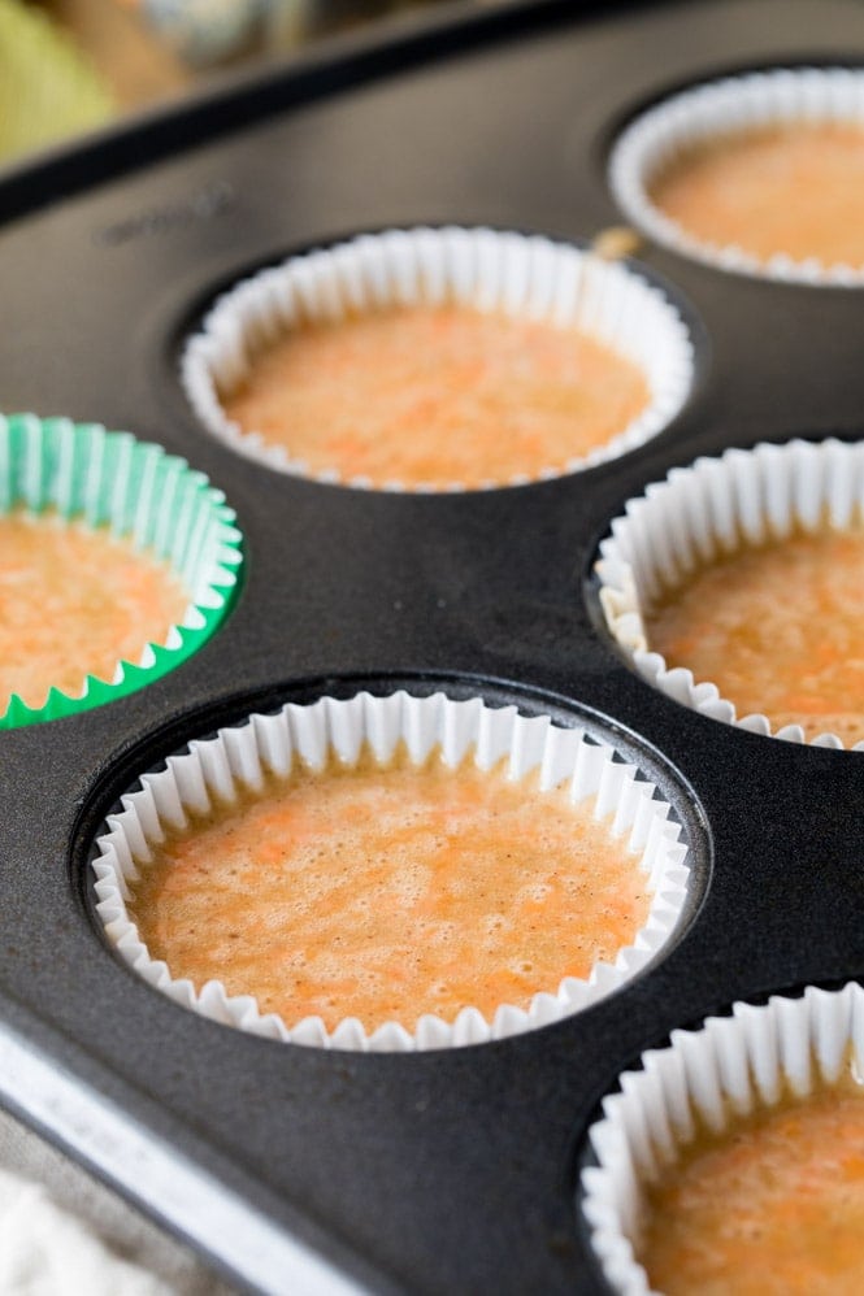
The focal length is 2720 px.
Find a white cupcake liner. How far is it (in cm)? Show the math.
Position in the image: (385, 734)
Opposite edges: (99, 843), (686, 848)
Size in pixels = sqrt((686 - 99)**2 + (848 - 843)**2) = 587 px
Real size ~ 6.9 cm
Distance = focal length * real size / size in pixels = 2720 * 6.9 / 587 = 32.0 cm
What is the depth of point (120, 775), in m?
0.315
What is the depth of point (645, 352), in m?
0.414
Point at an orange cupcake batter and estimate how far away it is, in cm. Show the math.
Position in the image: (391, 892)
Opposite edges: (130, 904), (645, 884)
Size in pixels = sqrt((645 - 130)**2 + (904 - 884)**2) = 515 px
Real size ~ 5.9 cm
Distance = focal length * real size / size in pixels = 2720 * 5.9 / 515 = 31.2 cm
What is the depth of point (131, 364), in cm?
39.2
